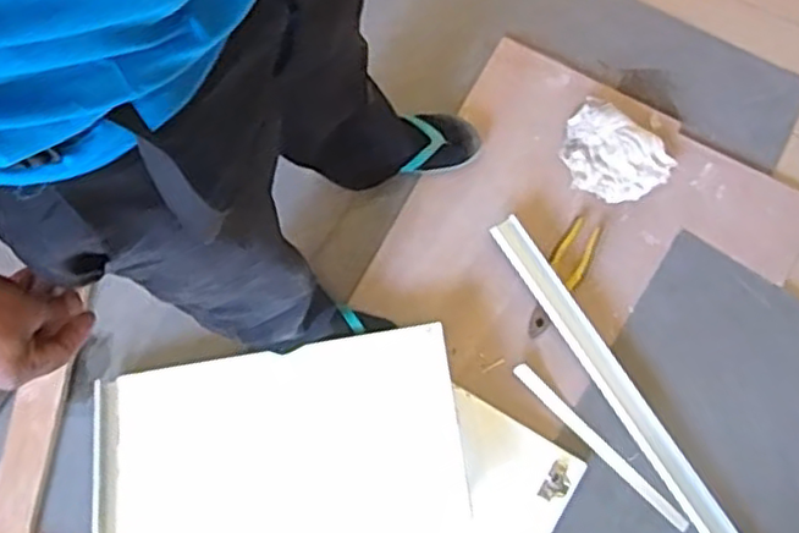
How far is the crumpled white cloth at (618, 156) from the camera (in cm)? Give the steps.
Endpoints: (568, 118), (662, 185)
Real size ≈ 19.1 cm
Size in pixels = √((662 − 568)² + (185 − 118)²) = 115 px
Focal length ≈ 800 px
Distance = focal length × real size / size in pixels = 800 × 19.1 / 115 = 132.9 cm
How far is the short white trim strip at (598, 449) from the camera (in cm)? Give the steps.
Endpoints: (515, 365), (686, 531)
Real size ≈ 36.4 cm
Size in pixels = √((686 − 515)² + (531 − 365)²) = 238 px
Distance = focal length × real size / size in pixels = 800 × 36.4 / 238 = 122.4 cm
